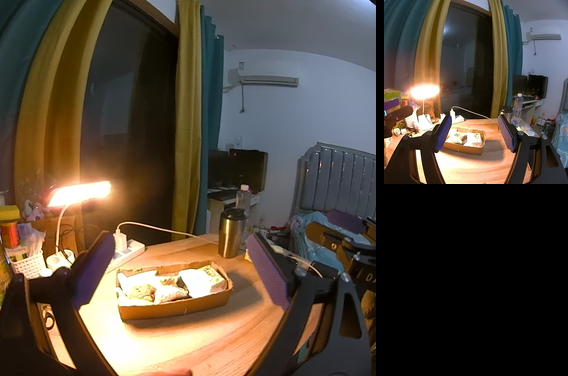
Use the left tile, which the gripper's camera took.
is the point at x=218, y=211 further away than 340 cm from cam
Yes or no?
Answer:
no
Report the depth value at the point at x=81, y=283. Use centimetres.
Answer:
6.4
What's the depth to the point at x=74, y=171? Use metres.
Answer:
0.505
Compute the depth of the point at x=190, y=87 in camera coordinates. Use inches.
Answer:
40.1
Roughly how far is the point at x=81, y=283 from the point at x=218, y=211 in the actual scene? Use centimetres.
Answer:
138.2
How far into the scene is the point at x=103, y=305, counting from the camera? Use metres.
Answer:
0.320
